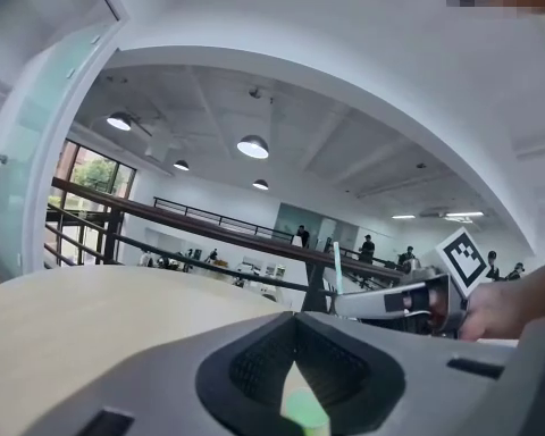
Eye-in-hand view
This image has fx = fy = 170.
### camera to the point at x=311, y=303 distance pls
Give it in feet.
approx. 3.0 feet

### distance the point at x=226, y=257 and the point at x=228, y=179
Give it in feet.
approx. 9.7 feet

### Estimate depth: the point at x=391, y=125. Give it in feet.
approx. 3.7 feet

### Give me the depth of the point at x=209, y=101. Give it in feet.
approx. 11.5 feet

